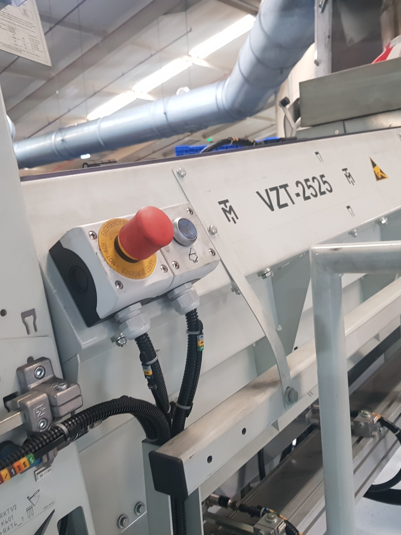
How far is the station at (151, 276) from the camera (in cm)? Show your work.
Opposite edges: (65, 285), (204, 228)
True span ~ 14.2 cm
Span in pixels = sqrt((204 - 65)**2 + (285 - 228)**2) = 150 px
Focal length ~ 530 px
Distance = focal length * true span / span in pixels = 530 * 14.2 / 150 = 50.2 cm
